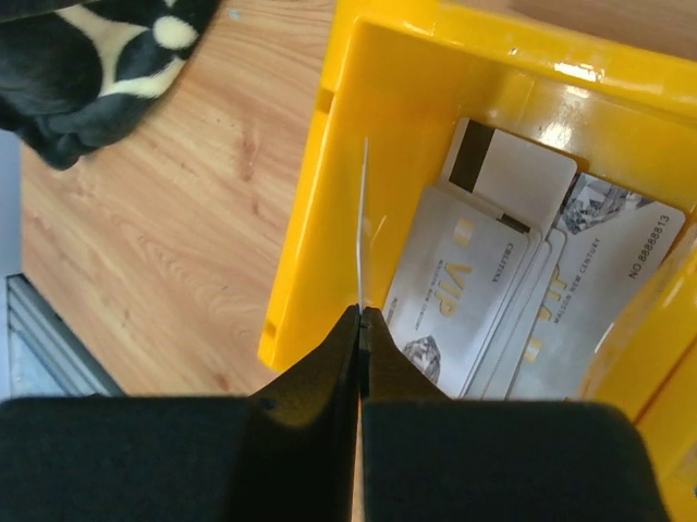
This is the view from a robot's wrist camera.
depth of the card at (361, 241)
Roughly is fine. 18 cm.
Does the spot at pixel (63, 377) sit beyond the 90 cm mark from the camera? Nope.
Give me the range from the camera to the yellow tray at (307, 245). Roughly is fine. 16 cm.
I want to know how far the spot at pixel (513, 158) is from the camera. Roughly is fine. 18 cm.
